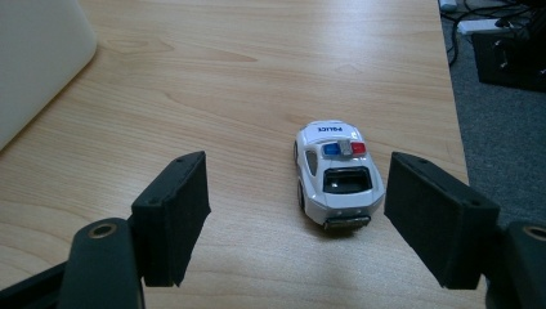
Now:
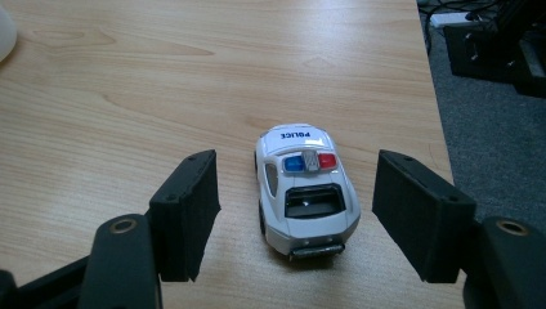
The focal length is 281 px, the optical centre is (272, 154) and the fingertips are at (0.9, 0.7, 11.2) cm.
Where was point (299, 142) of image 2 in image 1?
[333, 134]
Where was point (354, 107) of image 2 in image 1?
[380, 108]
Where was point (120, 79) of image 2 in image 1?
[179, 80]
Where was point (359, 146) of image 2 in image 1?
[384, 141]
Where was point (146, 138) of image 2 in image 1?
[202, 130]
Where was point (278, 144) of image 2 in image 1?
[316, 136]
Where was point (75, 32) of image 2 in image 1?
[140, 41]
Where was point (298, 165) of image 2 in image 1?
[334, 150]
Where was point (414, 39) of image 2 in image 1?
[435, 48]
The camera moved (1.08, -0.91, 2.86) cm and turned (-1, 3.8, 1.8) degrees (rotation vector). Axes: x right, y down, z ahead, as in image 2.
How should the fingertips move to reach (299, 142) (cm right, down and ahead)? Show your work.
In image 1: (333, 134)
Lens distortion: small
Without the rotation = (333, 134) rotated by (1, -3.8, -1.8) degrees = (313, 128)
Shift in x = 313 - 299 = 14 px
Pixels from centre = 313 - 272 = 41 px
Depth = (focal length * move right - pixels from centre * move ahead) / shift = (281 * 1.08 - 41 * 2.86) / 14 = (303.48 - 117.26) / 14 = 186.22 / 14 = 13.3 cm
Right of the camera = (x - centre x) * depth / focal length = (299 - 272) * 13.3 / 281 = 1.3 cm
Down from the camera = (y - centre y) * depth / focal length = (142 - 154) * 13.3 / 281 = -0.6 cm
From the fingertips = (right, down, depth) - fingertips = (1.3, -0.6, 13.3) - (0.9, 0.7, 11.2) = (0.4, -1.3, 2.1) cm
Between the fingers? no
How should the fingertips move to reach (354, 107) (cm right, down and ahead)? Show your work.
In image 1: (380, 108)
Lens distortion: small
Without the rotation = (380, 108) rotated by (1, -3.8, -1.8) degrees = (358, 101)
Shift in y = 101 - 107 = -6 px, too small to triangulate
Estimated depth: about 17.4 cm
Right of the camera = (x - centre x) * depth / focal length = (354 - 272) * 17.4 / 281 = 5.1 cm
Down from the camera = (y - centre y) * depth / focal length = (107 - 154) * 17.4 / 281 = -2.9 cm
From the fingertips = (right, down, depth) - fingertips = (5.1, -2.9, 17.4) - (0.9, 0.7, 11.2) = (4.2, -3.6, 6.2) cm
Between the fingers? no
